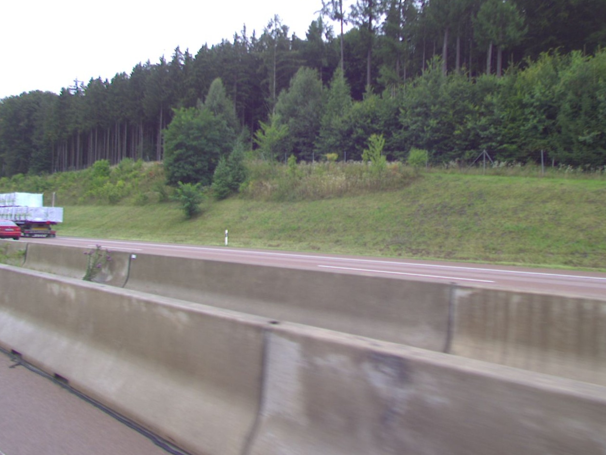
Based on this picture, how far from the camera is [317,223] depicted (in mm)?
35458

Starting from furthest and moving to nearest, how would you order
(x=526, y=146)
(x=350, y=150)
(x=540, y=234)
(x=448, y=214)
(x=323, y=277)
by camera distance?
1. (x=350, y=150)
2. (x=526, y=146)
3. (x=448, y=214)
4. (x=540, y=234)
5. (x=323, y=277)

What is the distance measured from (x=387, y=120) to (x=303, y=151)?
14.5m

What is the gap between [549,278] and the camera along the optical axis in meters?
13.4

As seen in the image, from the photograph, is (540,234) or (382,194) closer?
(540,234)

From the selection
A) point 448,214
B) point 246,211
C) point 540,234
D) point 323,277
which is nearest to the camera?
point 323,277

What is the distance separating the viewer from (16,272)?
11.1 meters

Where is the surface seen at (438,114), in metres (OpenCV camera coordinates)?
(12.31, -9.93, 42.89)

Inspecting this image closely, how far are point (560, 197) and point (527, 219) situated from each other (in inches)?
119

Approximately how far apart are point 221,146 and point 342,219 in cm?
2682

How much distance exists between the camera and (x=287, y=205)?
137 ft

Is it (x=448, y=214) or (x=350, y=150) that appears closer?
(x=448, y=214)

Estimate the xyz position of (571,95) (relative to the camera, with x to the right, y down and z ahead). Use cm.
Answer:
(1928, -923, 3369)

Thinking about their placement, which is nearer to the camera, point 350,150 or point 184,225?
point 184,225

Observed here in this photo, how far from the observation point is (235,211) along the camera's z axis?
44.9m

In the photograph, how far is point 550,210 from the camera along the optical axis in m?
26.0

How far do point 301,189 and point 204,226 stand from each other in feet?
31.8

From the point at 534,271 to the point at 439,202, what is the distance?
16.2 meters

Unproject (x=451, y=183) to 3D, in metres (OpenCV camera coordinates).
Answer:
(10.68, -3.08, 34.25)

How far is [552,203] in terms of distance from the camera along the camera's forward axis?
26684 mm

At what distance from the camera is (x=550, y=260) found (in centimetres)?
2161

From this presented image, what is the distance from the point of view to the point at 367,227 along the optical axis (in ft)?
104

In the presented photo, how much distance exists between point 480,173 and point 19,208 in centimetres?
3791
